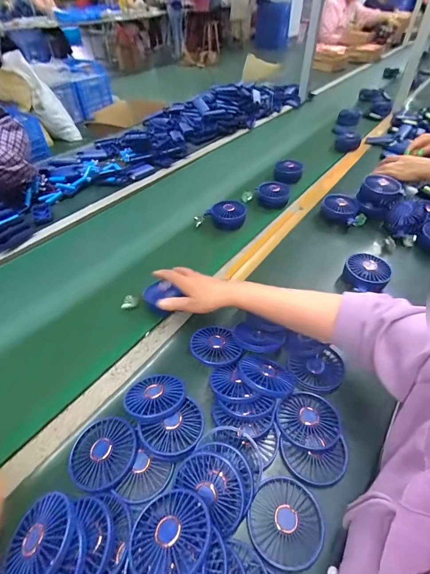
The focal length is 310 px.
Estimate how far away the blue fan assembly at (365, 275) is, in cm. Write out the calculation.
Edge pixels: (339, 276), (391, 276)
Physical size ≈ 10.4 cm
Apparent size = 391 - 339 = 52 px
Depth = focal length × physical size / apparent size = 310 × 10.4 / 52 = 62.0 cm
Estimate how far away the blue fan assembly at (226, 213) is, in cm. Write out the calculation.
Edge pixels: (205, 214), (246, 213)
Physical size ≈ 10.5 cm
Apparent size = √((246 - 205)² + (214 - 213)²) = 41 px
Depth = focal length × physical size / apparent size = 310 × 10.5 / 41 = 79.4 cm
